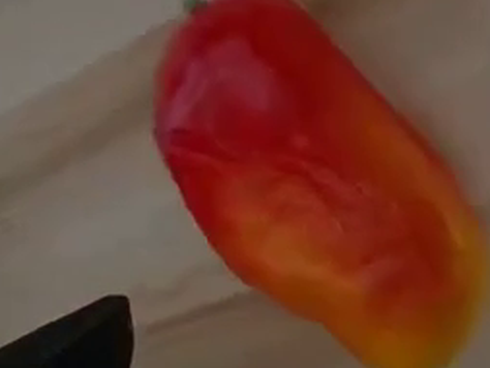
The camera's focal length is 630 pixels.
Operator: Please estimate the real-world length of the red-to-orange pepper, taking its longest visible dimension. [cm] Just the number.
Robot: 11.2
